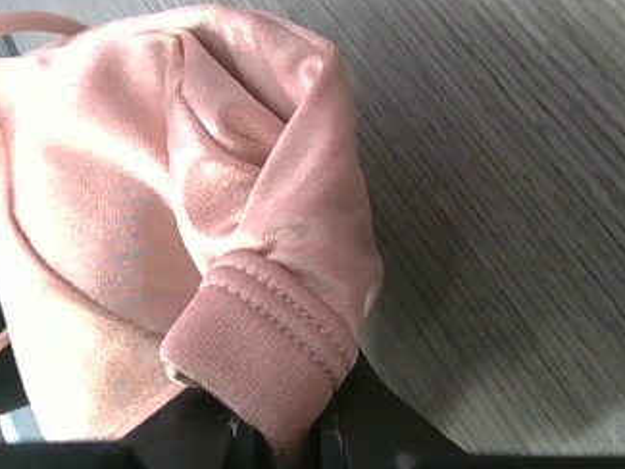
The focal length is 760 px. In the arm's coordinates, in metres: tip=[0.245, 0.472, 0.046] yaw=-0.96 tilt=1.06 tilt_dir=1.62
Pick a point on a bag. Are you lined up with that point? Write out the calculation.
Bag: at (160, 177)
Spot straight below the gripper: (402, 296)
Gap right in the picture ≈ -0.009 m
Gap up in the picture ≈ 0.033 m
Picture right, in the arm's axes = (cos(yaw), sin(yaw)) = (cos(-0.96), sin(-0.96)) = (0.574, -0.819)
Picture up, in the arm's axes = (-sin(yaw), cos(yaw)) = (0.819, 0.574)
Move = gap right × picture right + gap up × picture up = -0.009 × (0.574, -0.819) + 0.033 × (0.819, 0.574) = (0.022, 0.026) m
Target = tip + move = (0.245, 0.472) + (0.022, 0.026) = (0.267, 0.498) m
Length of the move = √(0.022² + 0.026²) = 0.034 m
Lined up (within 0.02 m)? 0.034 ≥ 0.02, so no
